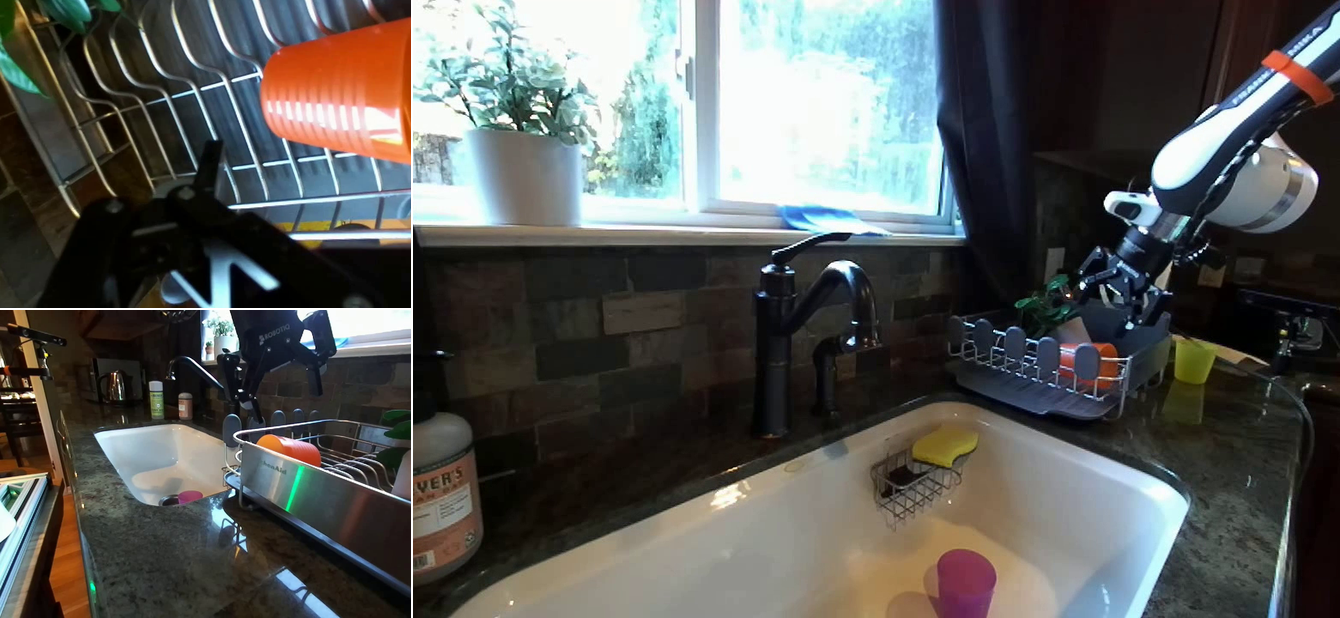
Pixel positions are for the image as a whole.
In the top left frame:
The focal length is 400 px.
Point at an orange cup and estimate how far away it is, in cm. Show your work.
Location: (340, 95)
Endpoints: (342, 151), (354, 29)
Apparent size = sqrt((354 - 342)^2 + (151 - 29)^2) = 123 px
True size: about 6.4 cm
Depth = focal length * true size / apparent size = 400 * 6.4 / 123 = 20.8 cm
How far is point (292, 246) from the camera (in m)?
0.087
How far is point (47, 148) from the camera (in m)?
0.320
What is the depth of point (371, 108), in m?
0.187
